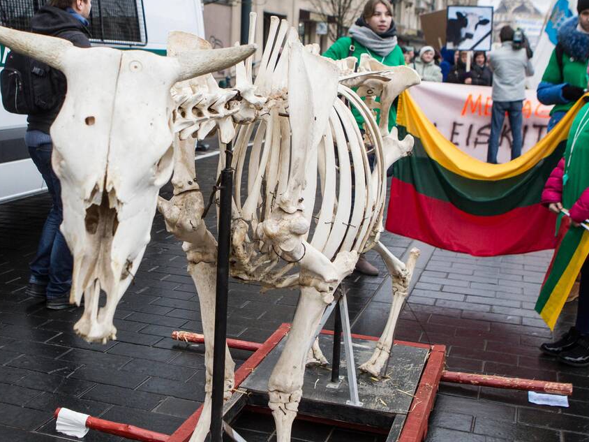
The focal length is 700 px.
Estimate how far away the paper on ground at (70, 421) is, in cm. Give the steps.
Edges: (55, 428), (89, 429)
Real size ≈ 17.6 cm
Apparent size = √((89 − 55)² + (429 − 428)²) = 34 px
Distance from the camera = focal length × real size / apparent size = 700 × 17.6 / 34 = 362.4 cm
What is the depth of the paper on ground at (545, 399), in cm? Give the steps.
Edges: (527, 397), (568, 402)
Real size ≈ 25.0 cm
Apparent size = √((568 − 527)² + (402 − 397)²) = 41 px
Distance from the camera = focal length × real size / apparent size = 700 × 25.0 / 41 = 426.8 cm
